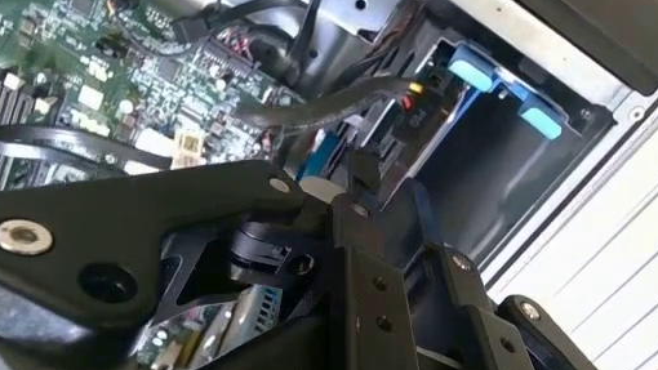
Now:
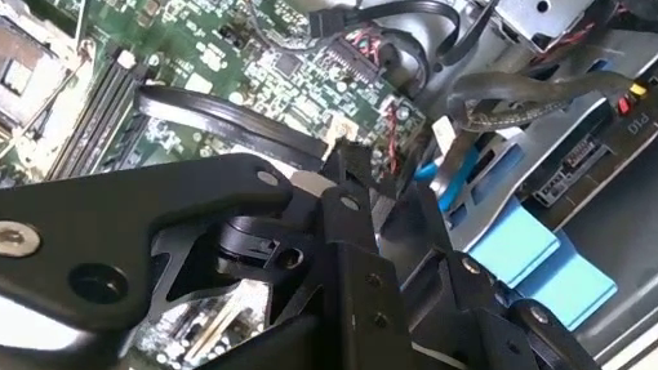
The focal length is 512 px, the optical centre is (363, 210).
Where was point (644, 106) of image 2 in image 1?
[421, 102]
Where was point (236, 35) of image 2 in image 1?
[114, 46]
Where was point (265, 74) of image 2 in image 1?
[150, 79]
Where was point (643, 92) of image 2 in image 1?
[420, 89]
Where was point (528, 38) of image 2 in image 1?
[354, 33]
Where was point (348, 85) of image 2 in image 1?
[229, 81]
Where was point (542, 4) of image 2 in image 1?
[360, 2]
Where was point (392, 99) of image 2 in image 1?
[271, 90]
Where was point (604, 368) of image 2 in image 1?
hidden
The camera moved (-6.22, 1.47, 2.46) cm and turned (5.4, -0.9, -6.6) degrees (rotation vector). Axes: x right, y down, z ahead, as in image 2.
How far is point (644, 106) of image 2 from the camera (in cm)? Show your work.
Match in image 1: (421, 102)
Lens distortion: small
With the camera's turn undone = (421, 102) rotated by (-5.4, 0.9, 6.6) degrees = (437, 159)
Parallax in x = 437 − 644 = -207 px
Pixels from centre = 437 − 363 = 74 px
Depth = (focal length × move right − pixels from centre × move ahead) / parallax = (512 × (-6.22) − 74 × 2.46) / (-207) = (-3184.64 − 182.04) / (-207) = -3366.68 / (-207) = 16.3 cm
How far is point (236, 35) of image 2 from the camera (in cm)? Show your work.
Match in image 1: (114, 46)
Lens distortion: small
With the camera's turn undone = (114, 46) rotated by (-5.4, 0.9, 6.6) degrees = (148, 73)
Parallax in x = 148 − 236 = -88 px
Pixels from centre = 148 − 363 = -215 px
Depth = (focal length × move right − pixels from centre × move ahead) / parallax = (512 × (-6.22) − (-215) × 2.46) / (-88) = (-3184.64 − (-528.9)) / (-88) = -2655.74 / (-88) = 30.2 cm
